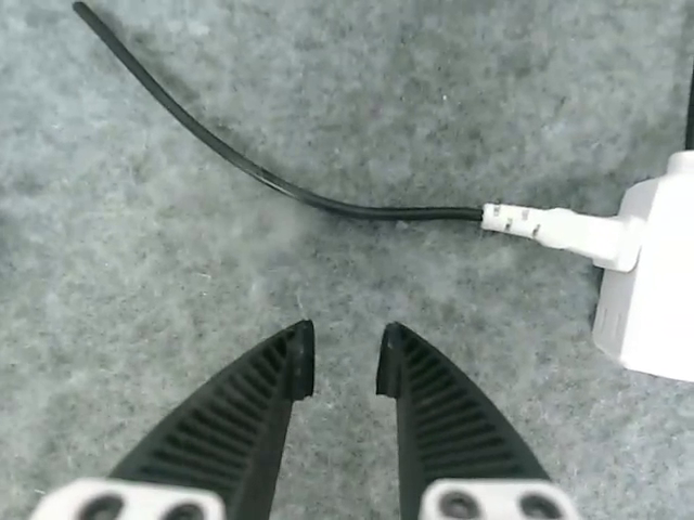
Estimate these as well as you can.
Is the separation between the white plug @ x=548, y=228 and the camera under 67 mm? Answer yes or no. no
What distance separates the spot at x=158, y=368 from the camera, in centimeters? around 15.5 cm
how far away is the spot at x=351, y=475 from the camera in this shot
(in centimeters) around 16.2 cm
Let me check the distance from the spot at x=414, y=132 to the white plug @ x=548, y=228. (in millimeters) around 44 mm
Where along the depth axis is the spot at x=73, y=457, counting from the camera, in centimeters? around 16.1 cm
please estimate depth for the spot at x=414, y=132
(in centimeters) around 13.9 cm
